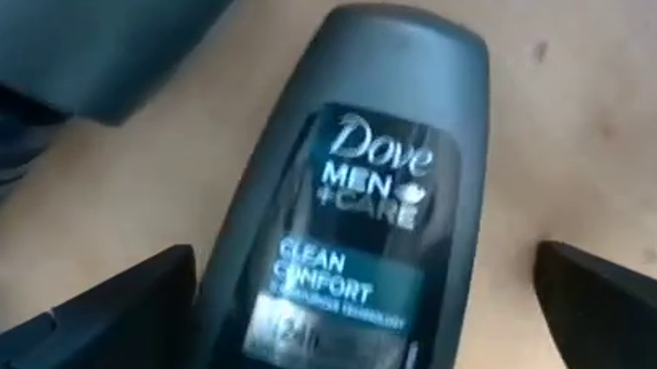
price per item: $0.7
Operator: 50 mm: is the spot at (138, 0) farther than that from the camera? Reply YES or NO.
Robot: YES.
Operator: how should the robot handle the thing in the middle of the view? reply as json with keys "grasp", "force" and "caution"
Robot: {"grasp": "close the fingers on both sides of the body", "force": "gentle but firm", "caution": "the surface looks smooth, so watch for slipping"}
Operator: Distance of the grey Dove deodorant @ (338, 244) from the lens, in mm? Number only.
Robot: 85
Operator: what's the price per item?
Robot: $0.7
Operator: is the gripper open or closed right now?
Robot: it's open
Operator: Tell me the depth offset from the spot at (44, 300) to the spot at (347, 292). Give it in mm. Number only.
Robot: -41
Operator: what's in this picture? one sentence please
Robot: a dark grey dove men+care clean comfort container lies on a beige surface between two black gripper fingers, with part of a dark teal object at the top left.
